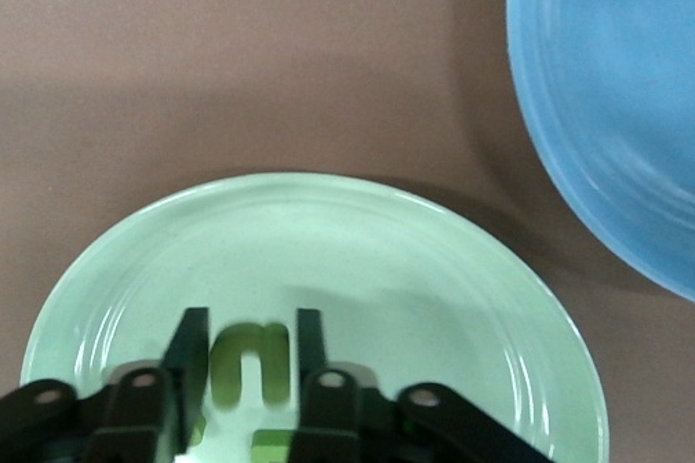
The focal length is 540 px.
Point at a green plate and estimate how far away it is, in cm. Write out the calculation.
Pixel: (422, 296)
Opposite edges: (33, 328), (574, 326)
Span in pixels = sqrt((574 - 33)**2 + (328 - 326)**2) = 541 px
True span ~ 17.2 cm
Depth = focal length * true span / span in pixels = 540 * 17.2 / 541 = 17.2 cm
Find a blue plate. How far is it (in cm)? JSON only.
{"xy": [615, 3], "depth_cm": 15.6}
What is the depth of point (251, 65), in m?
0.18
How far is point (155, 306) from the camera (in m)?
0.20
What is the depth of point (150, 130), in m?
0.19
